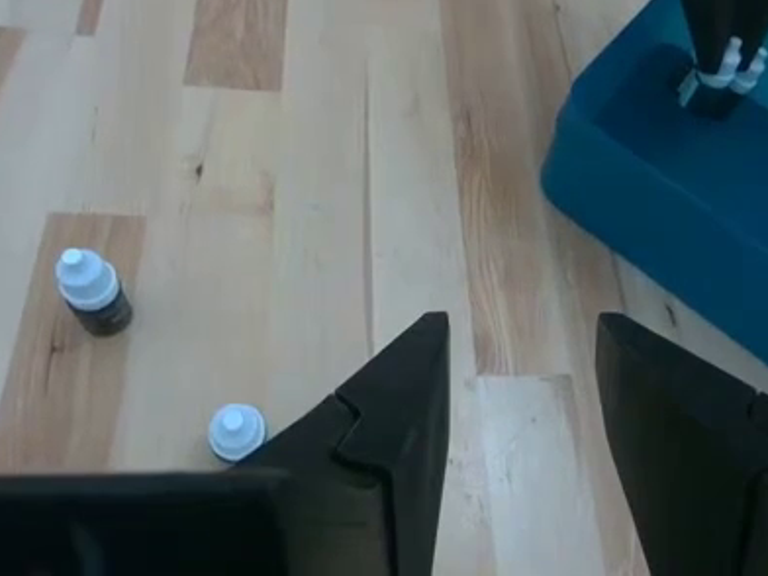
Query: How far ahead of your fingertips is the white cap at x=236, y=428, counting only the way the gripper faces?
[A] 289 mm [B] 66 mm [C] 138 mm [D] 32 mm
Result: [B]
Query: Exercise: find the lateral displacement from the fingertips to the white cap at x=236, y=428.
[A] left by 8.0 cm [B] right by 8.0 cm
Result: [A]
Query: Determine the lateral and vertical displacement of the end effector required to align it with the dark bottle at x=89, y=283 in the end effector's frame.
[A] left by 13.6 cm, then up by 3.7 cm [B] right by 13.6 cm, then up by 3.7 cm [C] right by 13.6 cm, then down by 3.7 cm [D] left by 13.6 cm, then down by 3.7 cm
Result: [D]
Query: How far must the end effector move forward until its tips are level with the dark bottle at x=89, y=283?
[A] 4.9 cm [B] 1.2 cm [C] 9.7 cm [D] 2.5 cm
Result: [C]
